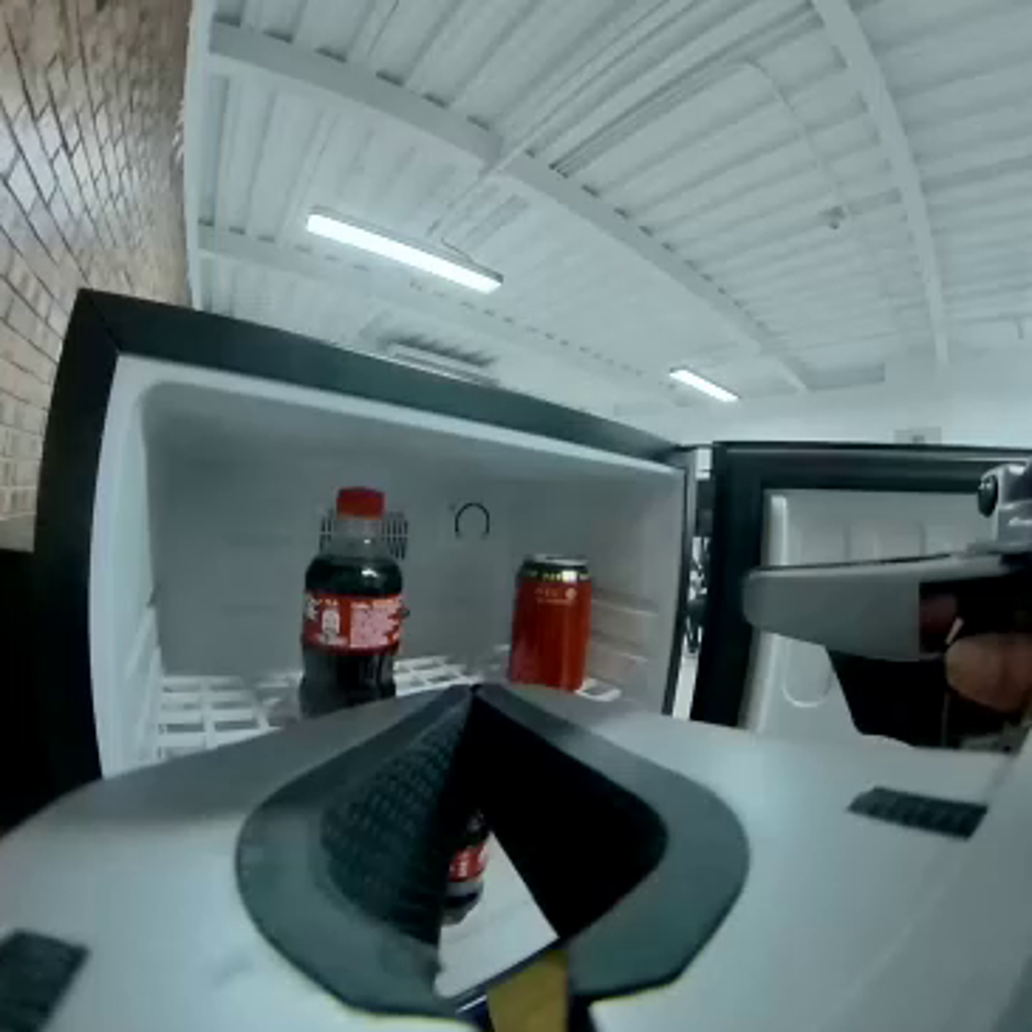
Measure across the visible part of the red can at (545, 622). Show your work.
Actual size ≈ 6.2 cm
Opposite edges: (512, 619), (588, 627)
Size in the image = sqrt((588 - 512)^2 + (627 - 619)^2) = 76 px
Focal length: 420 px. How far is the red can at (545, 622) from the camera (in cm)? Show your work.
Distance from the camera = focal length * actual size / size in the image = 420 * 6.2 / 76 = 34.3 cm
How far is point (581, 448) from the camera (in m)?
0.256
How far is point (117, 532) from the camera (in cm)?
12.7
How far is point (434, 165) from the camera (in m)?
1.809
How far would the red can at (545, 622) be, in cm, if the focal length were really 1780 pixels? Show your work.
Distance from the camera = focal length * actual size / size in the image = 1780 * 6.2 / 76 = 145.2 cm
